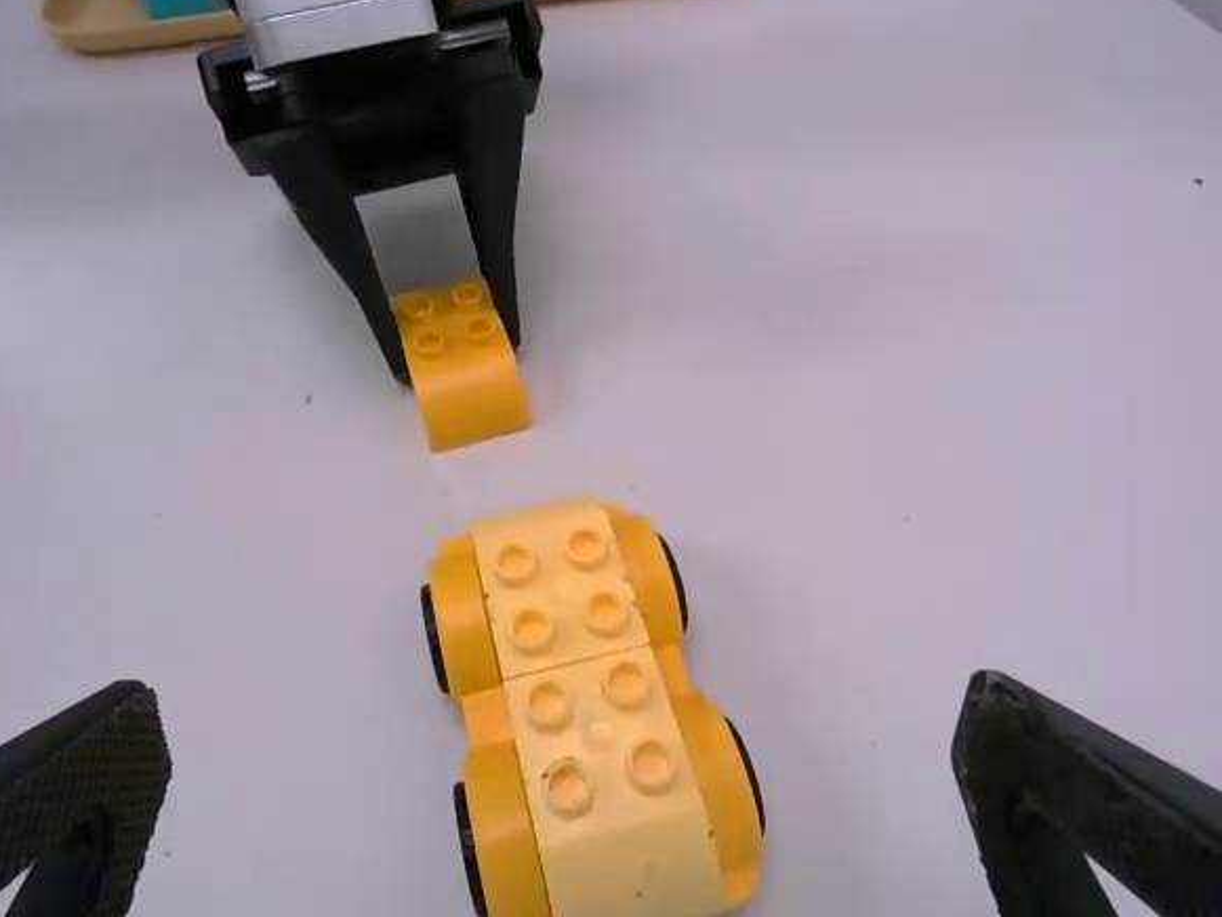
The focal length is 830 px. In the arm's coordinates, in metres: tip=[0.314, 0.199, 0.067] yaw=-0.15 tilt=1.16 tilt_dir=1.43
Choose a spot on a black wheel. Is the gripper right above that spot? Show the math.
Black wheel: pixel (457, 791)
Spot straight below the gripper: (563, 861)
Error right in the image ≈ -0.022 m
Error up in the image ≈ 0.016 m
Image right, in the arm's axes = (cos(yaw), sin(yaw)) = (cos(-0.15), sin(-0.15)) = (0.989, -0.149)
Image up, in the arm's axes = (-sin(yaw), cos(yaw)) = (0.149, 0.989)
Move = error right × image right + error up × image up = -0.022 × (0.989, -0.149) + 0.016 × (0.149, 0.989) = (-0.019, 0.019) m
Target = tip + move = (0.314, 0.199) + (-0.019, 0.019) = (0.295, 0.218) m
Distance to move = √((-0.019)² + 0.019²) = 0.027 m
Lined up (within 0.02 m)? 0.027 ≥ 0.02, so no
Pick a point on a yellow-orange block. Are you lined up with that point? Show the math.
Yellow-orange block: pixel (457, 348)
Spot straight below the gripper: (563, 861)
Error right in the image ≈ -0.032 m
Error up in the image ≈ 0.144 m
Image right, in the arm's axes = (cos(yaw), sin(yaw)) = (cos(-0.15), sin(-0.15)) = (0.989, -0.149)
Image up, in the arm's axes = (-sin(yaw), cos(yaw)) = (0.149, 0.989)
Move = error right × image right + error up × image up = -0.032 × (0.989, -0.149) + 0.144 × (0.149, 0.989) = (-0.010, 0.147) m
Target = tip + move = (0.314, 0.199) + (-0.010, 0.147) = (0.304, 0.346) m
Distance to move = √((-0.010)² + 0.147²) = 0.147 m
Lined up (within 0.02 m)? 0.147 ≥ 0.02, so no
